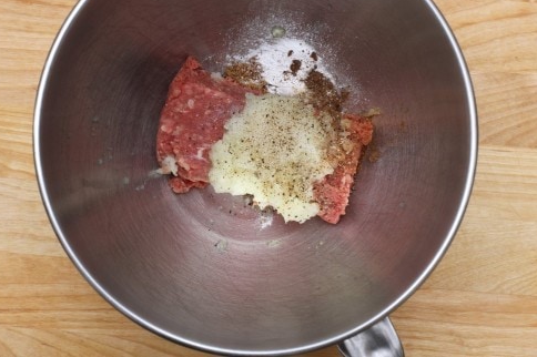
- Depth estimate for the raw ground beef @ (205, 129), please. (in inches) Tell me briefly.
- Close to 21.0 inches.
- Depth estimate for the metal bowl handle @ (374, 342), please. (in inches) Tell me briefly.
- Close to 19.3 inches.
- I need the length of the raw ground beef @ (205, 129). (in inches) Tell me briefly.
- Maybe 4.4 inches.
- Let me check the distance from the raw ground beef @ (205, 129) to the metal bowl handle @ (374, 342). (in inches) Answer in a sentence.
- They're about 5.9 inches apart.
